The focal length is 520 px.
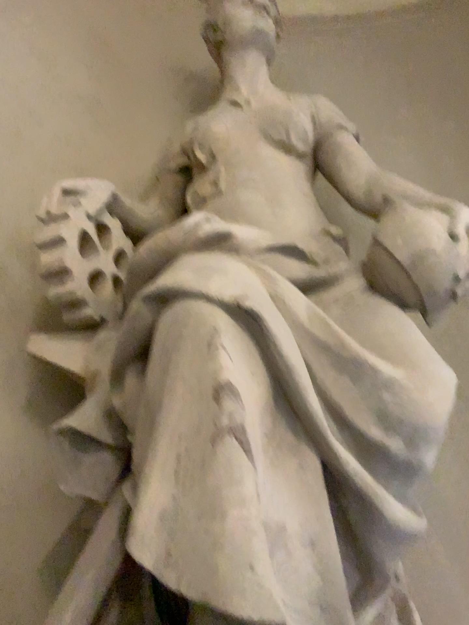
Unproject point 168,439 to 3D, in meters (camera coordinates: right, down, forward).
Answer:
(-0.13, 0.25, 1.03)

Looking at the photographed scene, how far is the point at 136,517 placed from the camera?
0.99 m

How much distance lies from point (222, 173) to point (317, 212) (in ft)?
1.38

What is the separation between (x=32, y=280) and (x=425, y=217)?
1.63 metres

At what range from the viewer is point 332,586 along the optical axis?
1168 mm

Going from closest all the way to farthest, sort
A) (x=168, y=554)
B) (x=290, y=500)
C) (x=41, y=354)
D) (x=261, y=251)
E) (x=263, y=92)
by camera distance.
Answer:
1. (x=168, y=554)
2. (x=290, y=500)
3. (x=261, y=251)
4. (x=41, y=354)
5. (x=263, y=92)

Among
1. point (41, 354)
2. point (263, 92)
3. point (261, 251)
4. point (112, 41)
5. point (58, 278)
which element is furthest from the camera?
point (112, 41)

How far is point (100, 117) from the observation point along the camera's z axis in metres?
2.75

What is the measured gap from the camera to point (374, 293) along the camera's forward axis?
165cm

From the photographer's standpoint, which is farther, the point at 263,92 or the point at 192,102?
the point at 192,102

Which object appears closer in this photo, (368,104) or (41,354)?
(41,354)

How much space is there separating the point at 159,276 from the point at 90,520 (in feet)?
4.30

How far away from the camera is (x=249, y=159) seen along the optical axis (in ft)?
7.06

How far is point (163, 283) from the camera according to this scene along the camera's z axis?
1.22 meters

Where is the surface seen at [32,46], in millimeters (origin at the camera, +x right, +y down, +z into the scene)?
(-1021, -1326, 2623)

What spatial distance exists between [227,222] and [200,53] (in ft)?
5.81

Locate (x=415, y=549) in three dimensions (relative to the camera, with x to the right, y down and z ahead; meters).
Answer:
(0.76, 1.01, 2.22)

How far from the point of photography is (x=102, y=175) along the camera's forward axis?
104 inches

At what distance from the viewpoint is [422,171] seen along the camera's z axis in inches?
112

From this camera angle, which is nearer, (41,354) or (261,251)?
(261,251)

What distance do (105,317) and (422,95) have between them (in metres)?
2.34

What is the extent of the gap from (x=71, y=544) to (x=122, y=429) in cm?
82

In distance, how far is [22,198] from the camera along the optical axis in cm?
238
